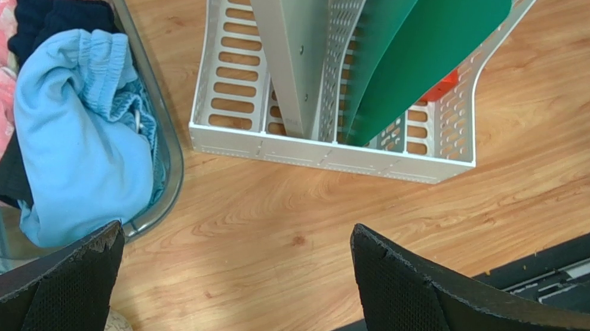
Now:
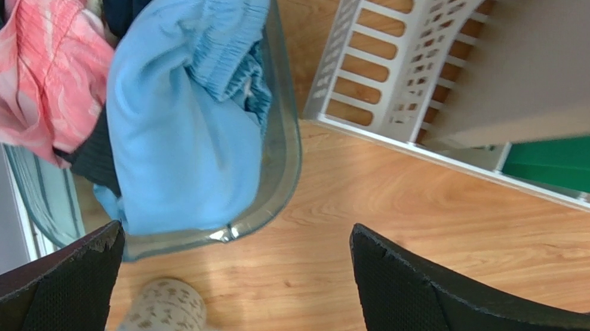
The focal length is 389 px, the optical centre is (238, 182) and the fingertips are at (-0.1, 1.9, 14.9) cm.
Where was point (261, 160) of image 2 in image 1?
[153, 168]
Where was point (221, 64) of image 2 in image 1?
[104, 89]
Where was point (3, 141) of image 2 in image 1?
out of view
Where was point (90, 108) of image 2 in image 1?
[6, 130]
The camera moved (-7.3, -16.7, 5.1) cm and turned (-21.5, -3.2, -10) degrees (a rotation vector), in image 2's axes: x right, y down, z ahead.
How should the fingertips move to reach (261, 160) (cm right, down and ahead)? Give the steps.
In image 1: (153, 168)
Lens distortion: small
Corrected for the turn = (153, 168) rotated by (21.5, 3.2, 10) degrees = (186, 0)
Parallax in y = 0 - 160 = -160 px
Pixels from centre = 0 - 182 = -182 px
Depth = (focal length * move down - pixels from centre * move ahead) / parallax = (389 * (-16.7) - (-182) * 5.1) / (-160) = (-6496.3 - (-928.2)) / (-160) = -5568.1 / (-160) = 34.8 cm
Right of the camera = (x - centre x) * depth / focal length = (261 - 238) * 34.8 / 389 = 2.1 cm
Down from the camera = (y - centre y) * depth / focal length = (160 - 182) * 34.8 / 389 = -2.0 cm
From the fingertips = (right, down, depth) - fingertips = (2.1, -2.0, 34.8) - (-0.1, 1.9, 14.9) = (2.2, -3.9, 19.9) cm
Would closing now pinch that exact spot? no
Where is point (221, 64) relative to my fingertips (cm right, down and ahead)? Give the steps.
In image 1: (104, 89)
Lens distortion: small
Corrected for the turn = (104, 89) rotated by (21.5, 3.2, 10) degrees = (140, -112)
Parallax in y = -112 - 64 = -176 px
Pixels from centre = -112 - 182 = -294 px
Depth = (focal length * move down - pixels from centre * move ahead) / parallax = (389 * (-16.7) - (-294) * 5.1) / (-176) = (-6496.3 - (-1499.4)) / (-176) = -4996.9 / (-176) = 28.4 cm
Right of the camera = (x - centre x) * depth / focal length = (221 - 238) * 28.4 / 389 = -1.2 cm
Down from the camera = (y - centre y) * depth / focal length = (64 - 182) * 28.4 / 389 = -8.6 cm
From the fingertips = (right, down, depth) - fingertips = (-1.2, -8.6, 28.4) - (-0.1, 1.9, 14.9) = (-1.1, -10.5, 13.5) cm
Would closing now pinch that exact spot? no
